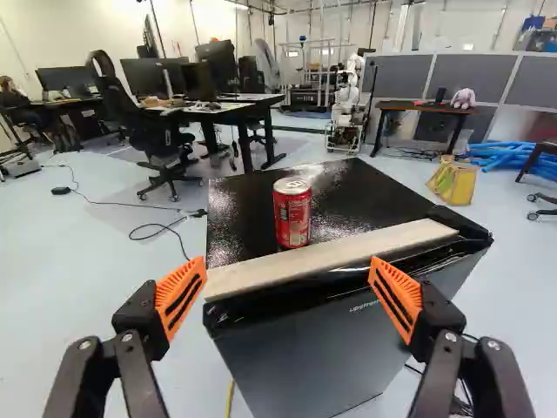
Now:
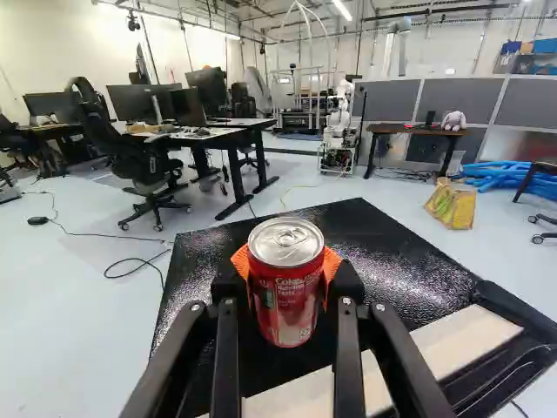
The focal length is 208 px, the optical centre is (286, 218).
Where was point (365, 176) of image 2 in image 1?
[371, 154]
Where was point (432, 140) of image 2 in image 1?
[440, 118]
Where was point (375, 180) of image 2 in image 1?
[381, 159]
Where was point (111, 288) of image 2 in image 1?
[137, 248]
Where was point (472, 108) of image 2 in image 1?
[483, 86]
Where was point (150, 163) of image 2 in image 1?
[166, 135]
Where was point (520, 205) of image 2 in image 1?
[521, 185]
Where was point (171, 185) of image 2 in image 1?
[183, 159]
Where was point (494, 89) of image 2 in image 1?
[507, 66]
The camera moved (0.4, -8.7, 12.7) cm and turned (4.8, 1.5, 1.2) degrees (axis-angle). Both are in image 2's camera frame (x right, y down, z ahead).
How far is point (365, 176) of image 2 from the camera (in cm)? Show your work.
In image 1: (371, 154)
Lens distortion: small
Corrected for the turn = (371, 154) rotated by (-4.8, -1.5, -1.2) degrees = (362, 172)
Parallax in y = 172 - 176 = -4 px, too small to triangulate
Estimated depth ~ 295.2 cm
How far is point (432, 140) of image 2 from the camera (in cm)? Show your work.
In image 1: (440, 118)
Lens distortion: small
Corrected for the turn = (440, 118) rotated by (-4.8, -1.5, -1.2) degrees = (425, 137)
Parallax in x = 425 - 432 = -7 px, too small to triangulate
Estimated depth ~ 282.0 cm
